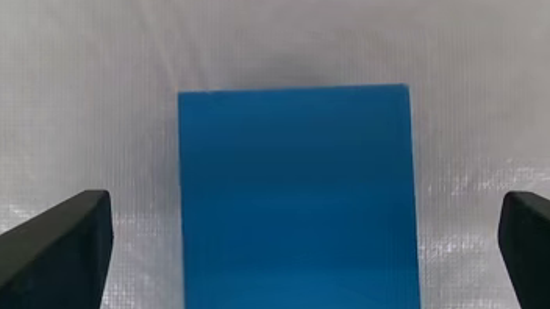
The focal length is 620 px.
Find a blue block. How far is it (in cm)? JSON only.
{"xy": [299, 180], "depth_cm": 10.3}
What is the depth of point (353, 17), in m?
0.142
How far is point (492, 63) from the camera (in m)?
0.142
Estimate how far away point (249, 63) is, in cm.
14.1
